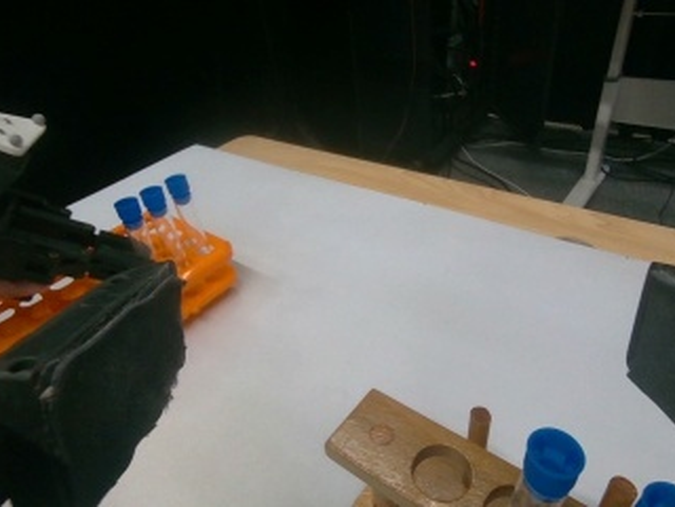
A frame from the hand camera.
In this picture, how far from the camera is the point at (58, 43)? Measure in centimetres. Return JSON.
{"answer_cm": 111.3}
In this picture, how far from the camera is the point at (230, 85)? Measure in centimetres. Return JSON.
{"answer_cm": 159.8}
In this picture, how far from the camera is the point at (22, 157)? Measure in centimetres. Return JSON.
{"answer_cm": 27.9}
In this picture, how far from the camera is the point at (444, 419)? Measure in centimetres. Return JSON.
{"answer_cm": 28.5}
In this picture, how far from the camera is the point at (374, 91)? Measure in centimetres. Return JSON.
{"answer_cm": 161.2}
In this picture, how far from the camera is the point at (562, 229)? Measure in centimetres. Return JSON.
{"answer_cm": 46.3}
